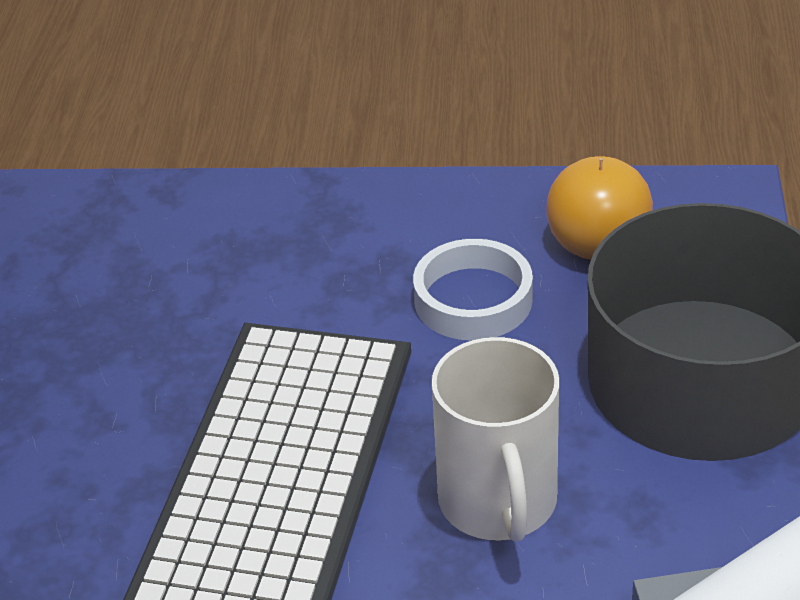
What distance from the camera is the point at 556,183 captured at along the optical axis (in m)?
1.307

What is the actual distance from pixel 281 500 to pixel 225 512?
0.126ft

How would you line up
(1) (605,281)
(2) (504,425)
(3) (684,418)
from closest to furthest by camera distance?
(2) (504,425) → (3) (684,418) → (1) (605,281)

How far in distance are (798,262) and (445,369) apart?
28.7 centimetres

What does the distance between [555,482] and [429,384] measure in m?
0.151

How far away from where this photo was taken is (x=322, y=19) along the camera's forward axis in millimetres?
3051

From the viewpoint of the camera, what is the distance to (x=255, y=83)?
2908mm

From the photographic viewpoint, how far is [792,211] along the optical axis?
8.446 feet

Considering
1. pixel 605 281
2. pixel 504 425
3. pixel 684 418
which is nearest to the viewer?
pixel 504 425

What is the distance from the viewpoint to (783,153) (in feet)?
8.806

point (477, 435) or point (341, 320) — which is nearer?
point (477, 435)

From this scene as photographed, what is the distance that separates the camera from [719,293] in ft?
4.180

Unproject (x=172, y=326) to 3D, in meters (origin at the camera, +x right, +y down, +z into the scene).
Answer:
(-0.176, 0.020, 1.298)

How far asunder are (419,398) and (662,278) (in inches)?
8.15

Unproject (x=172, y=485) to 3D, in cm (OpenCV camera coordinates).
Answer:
(-15.9, 12.9, 117.4)

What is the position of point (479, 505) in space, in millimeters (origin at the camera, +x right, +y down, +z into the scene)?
(52, 135, 1102)

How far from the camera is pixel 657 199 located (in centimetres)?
138.4

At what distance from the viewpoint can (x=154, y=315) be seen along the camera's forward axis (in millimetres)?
1309

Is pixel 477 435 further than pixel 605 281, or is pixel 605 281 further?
pixel 605 281

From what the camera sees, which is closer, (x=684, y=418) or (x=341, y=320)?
(x=684, y=418)

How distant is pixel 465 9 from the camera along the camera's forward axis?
305.2cm

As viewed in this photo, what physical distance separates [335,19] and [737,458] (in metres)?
2.013

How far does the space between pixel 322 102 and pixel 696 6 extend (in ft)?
2.330
